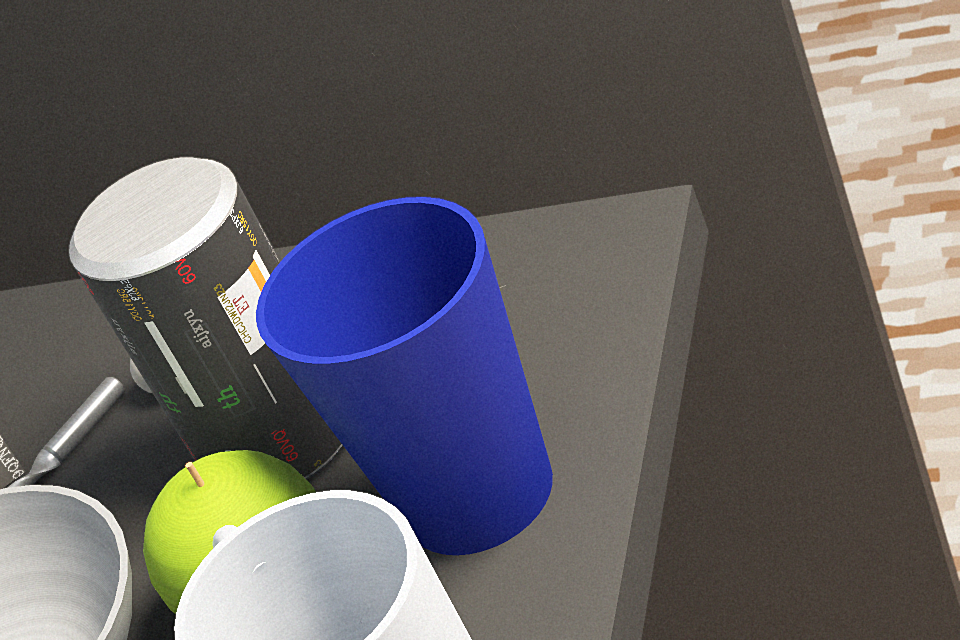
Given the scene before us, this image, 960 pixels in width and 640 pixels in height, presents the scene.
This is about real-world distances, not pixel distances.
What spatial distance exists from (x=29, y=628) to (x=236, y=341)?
0.140 m

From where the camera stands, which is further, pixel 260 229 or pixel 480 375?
pixel 260 229

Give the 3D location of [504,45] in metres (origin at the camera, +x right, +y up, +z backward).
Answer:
(0.013, 0.144, -1.029)

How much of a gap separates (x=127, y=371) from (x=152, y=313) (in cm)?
16.4

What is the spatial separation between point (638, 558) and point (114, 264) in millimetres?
210

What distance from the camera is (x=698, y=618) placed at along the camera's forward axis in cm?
132.4

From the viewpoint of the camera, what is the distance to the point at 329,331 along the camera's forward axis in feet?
2.261

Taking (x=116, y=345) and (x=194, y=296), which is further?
(x=116, y=345)

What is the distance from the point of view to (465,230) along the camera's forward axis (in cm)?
66.1

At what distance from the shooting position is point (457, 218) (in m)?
0.662

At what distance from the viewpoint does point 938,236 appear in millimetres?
1784

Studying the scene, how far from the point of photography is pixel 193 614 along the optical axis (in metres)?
0.582

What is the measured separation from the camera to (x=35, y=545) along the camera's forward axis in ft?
2.429

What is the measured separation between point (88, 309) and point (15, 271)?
13.42 inches

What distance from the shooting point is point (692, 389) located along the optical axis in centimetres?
117.6

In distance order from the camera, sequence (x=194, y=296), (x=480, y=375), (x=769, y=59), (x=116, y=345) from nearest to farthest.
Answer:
(x=480, y=375) → (x=194, y=296) → (x=116, y=345) → (x=769, y=59)

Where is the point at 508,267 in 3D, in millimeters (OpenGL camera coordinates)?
(12, 22, -811)

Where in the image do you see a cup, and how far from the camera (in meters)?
[420, 387], 0.632 meters
